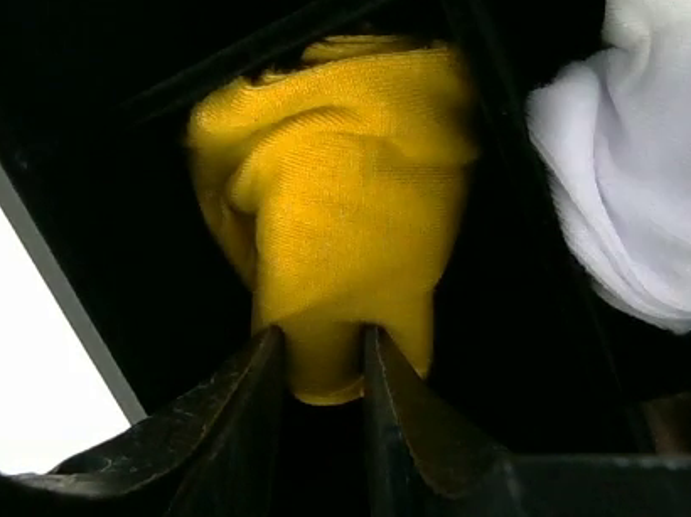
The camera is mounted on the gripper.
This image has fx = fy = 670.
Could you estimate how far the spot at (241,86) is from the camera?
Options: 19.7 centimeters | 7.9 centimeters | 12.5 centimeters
12.5 centimeters

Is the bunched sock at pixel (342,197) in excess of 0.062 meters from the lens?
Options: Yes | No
Yes

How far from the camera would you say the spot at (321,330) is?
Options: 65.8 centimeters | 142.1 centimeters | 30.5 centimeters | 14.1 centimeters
14.1 centimeters

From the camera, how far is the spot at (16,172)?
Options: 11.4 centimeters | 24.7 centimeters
11.4 centimeters

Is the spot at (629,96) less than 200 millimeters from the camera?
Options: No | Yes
Yes

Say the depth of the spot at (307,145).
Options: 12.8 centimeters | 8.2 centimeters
12.8 centimeters

